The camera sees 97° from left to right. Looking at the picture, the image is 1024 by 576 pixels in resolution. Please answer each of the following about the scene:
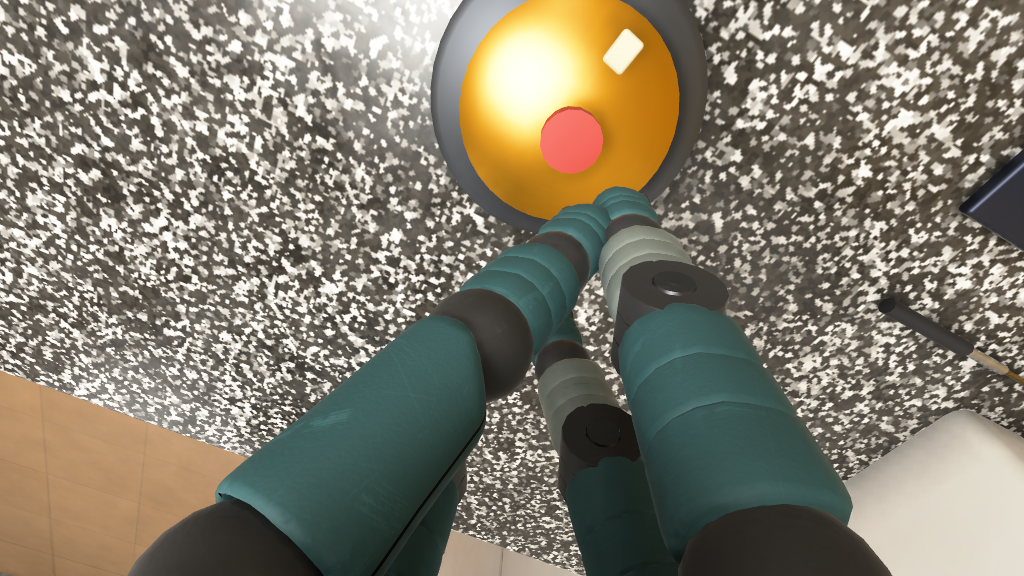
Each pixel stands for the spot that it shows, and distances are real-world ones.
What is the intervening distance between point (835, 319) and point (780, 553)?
14.42 inches

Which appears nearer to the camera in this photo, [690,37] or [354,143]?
[690,37]

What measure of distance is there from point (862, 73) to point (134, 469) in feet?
8.90

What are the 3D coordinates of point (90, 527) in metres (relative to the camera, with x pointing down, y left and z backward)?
(1.200, 2.113, -2.275)

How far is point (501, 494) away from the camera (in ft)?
1.54

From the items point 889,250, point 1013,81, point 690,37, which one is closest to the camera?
point 690,37

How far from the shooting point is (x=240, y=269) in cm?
34.8

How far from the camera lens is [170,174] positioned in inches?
12.29

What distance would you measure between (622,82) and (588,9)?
0.04 metres

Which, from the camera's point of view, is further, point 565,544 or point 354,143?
point 565,544

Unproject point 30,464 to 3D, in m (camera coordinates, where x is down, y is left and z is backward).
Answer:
(0.791, 2.157, -2.033)

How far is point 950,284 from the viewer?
315mm

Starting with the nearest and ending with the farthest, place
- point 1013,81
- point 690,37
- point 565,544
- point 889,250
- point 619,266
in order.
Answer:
1. point 619,266
2. point 690,37
3. point 1013,81
4. point 889,250
5. point 565,544

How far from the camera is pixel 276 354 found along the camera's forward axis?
39.1 cm

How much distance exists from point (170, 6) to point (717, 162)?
335mm

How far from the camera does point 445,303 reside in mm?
74

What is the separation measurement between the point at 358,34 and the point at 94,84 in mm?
176

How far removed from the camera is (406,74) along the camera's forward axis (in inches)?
10.61

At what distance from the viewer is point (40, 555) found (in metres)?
2.46

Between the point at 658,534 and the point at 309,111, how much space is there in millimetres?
298

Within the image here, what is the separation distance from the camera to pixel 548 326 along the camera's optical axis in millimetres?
81

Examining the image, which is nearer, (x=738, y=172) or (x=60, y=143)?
(x=738, y=172)

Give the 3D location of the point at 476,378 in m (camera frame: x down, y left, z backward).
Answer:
(0.013, 0.005, -0.063)
